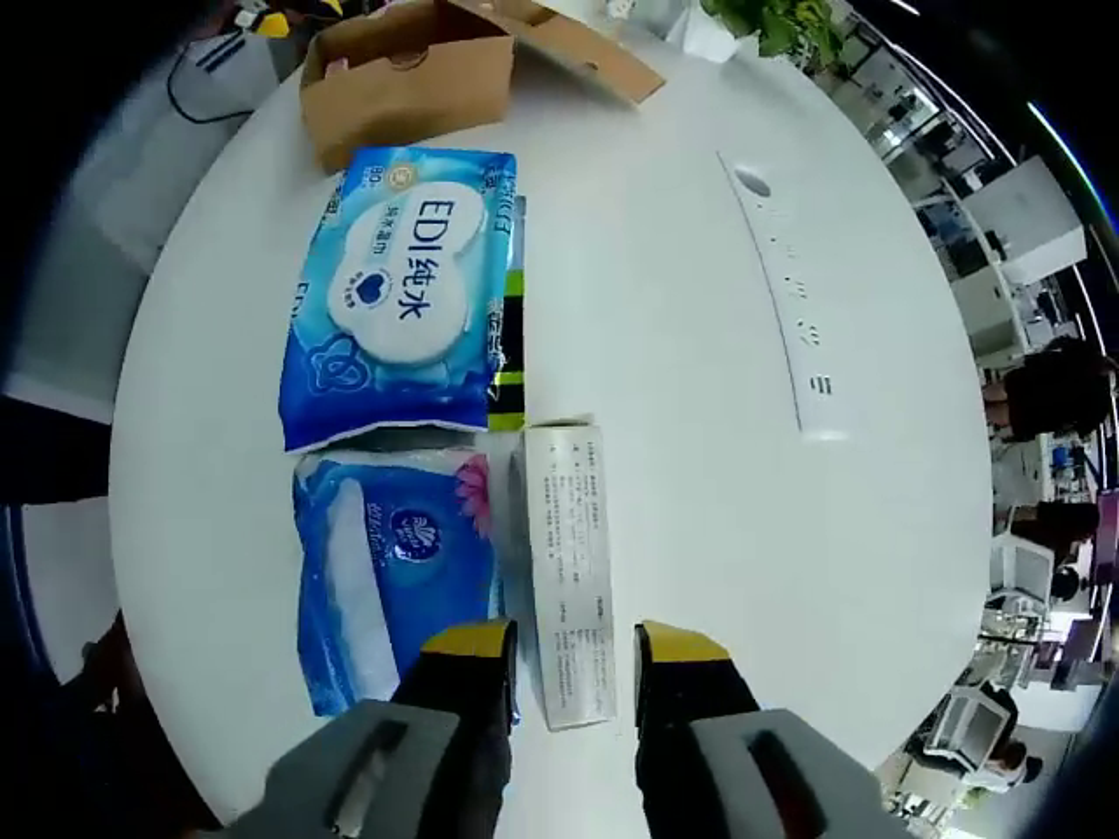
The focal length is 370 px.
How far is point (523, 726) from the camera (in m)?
0.163
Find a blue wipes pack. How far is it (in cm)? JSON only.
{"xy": [394, 336], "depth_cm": 14.4}
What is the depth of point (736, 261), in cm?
23.4
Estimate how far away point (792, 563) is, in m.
0.209
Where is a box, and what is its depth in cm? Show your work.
Position in the image: (562, 455)
Edge pixels: (531, 579), (610, 571)
Apparent size = sqrt((610 - 531)^2 + (579 - 571)^2) = 79 px
Real size ≈ 2.7 cm
Depth = focal length * real size / apparent size = 370 * 2.7 / 79 = 12.6 cm
